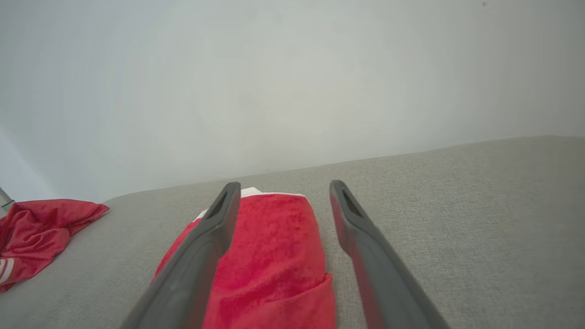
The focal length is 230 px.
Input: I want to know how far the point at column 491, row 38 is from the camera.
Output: 38.8 centimetres
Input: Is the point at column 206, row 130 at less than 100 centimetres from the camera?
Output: yes
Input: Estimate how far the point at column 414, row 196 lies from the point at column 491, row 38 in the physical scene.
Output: 35.7 centimetres
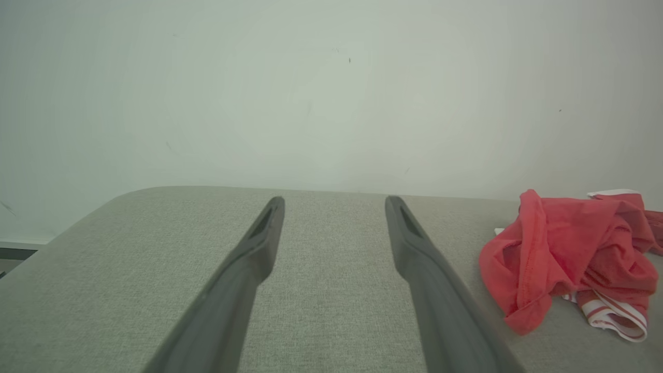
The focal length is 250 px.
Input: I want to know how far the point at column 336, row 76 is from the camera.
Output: 54.6 centimetres
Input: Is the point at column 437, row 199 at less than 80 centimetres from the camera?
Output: yes
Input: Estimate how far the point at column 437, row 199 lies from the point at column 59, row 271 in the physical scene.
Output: 55.5 centimetres
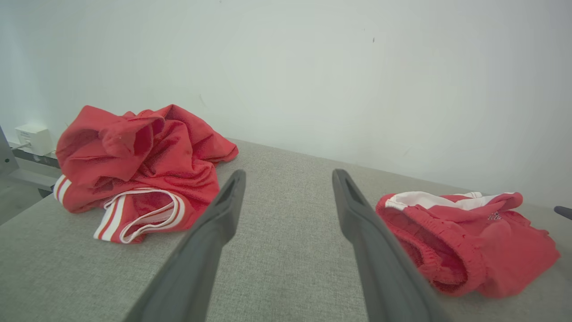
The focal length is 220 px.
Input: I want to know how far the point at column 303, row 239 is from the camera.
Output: 23.4 centimetres
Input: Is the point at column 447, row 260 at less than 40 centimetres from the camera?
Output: yes
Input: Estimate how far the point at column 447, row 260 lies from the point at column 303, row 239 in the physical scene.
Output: 13.3 centimetres
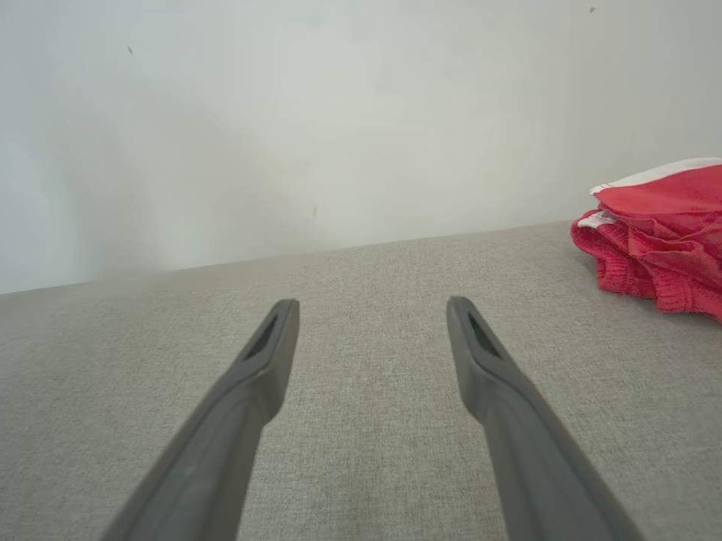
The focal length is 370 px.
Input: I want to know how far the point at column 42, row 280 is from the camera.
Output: 65.8 centimetres
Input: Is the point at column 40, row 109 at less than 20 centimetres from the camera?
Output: no
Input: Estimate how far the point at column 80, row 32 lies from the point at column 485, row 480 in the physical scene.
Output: 64.0 centimetres
